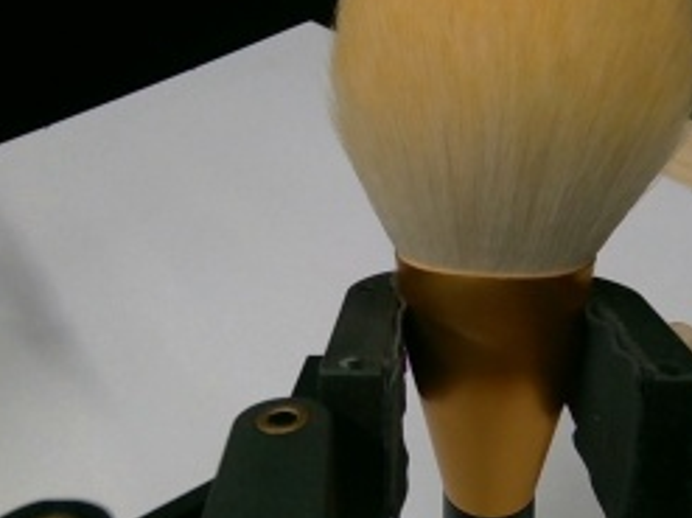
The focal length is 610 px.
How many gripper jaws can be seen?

Two gripper jaws can be seen.

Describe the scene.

A dark two-jawed gripper is holding a fluffy makeup brush with pale bristles and a golden-brown ferrule. Behind it is a flat white surface, with a black area at the upper left.

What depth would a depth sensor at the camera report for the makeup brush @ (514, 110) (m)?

0.066 metres

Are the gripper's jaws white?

No, they're dark.

